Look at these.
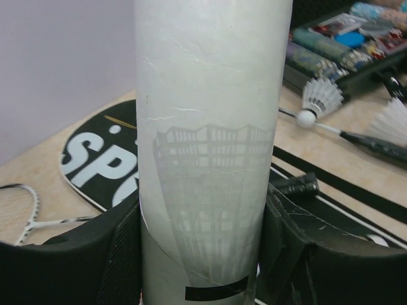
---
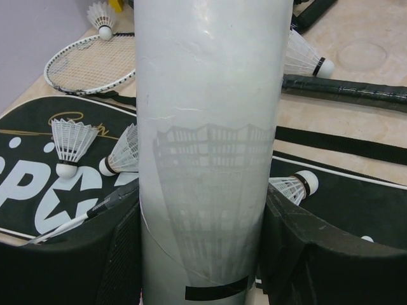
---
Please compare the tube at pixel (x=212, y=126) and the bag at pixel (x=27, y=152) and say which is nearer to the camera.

the tube

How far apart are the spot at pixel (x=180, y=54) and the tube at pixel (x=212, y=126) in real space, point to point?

0.023 m

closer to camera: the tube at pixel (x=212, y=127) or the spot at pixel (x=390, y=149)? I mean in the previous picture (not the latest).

the tube at pixel (x=212, y=127)

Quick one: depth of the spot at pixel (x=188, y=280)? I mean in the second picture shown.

0.096 m

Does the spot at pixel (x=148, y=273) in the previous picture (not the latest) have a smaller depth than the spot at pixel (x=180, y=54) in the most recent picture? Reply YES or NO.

NO

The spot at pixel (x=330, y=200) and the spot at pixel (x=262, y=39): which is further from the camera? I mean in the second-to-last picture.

the spot at pixel (x=330, y=200)

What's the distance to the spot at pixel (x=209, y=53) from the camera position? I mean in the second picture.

0.078 m

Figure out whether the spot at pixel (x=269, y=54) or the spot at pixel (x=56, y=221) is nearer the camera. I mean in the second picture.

the spot at pixel (x=269, y=54)

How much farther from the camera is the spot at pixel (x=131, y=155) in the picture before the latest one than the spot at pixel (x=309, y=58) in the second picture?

0.112 m

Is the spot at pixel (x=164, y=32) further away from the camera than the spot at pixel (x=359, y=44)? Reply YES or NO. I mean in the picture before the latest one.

NO

